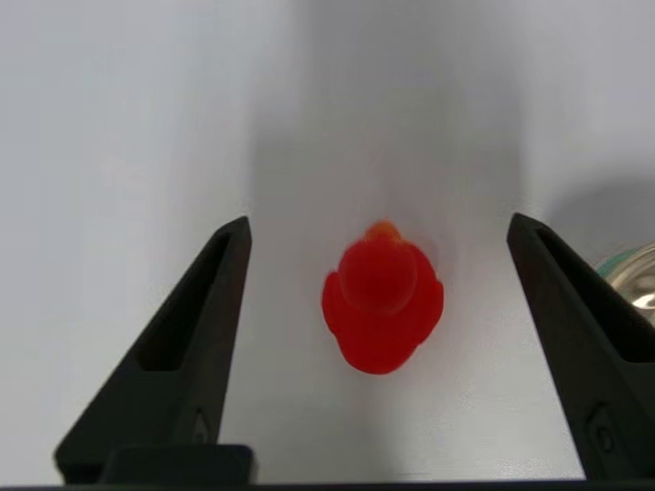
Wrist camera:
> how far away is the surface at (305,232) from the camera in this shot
8 in.
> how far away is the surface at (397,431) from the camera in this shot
7 in.
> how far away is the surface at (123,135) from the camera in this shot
9 in.
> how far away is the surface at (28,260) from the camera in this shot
9 in.
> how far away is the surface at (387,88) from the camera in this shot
7 in.
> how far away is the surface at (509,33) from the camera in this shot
7 in.
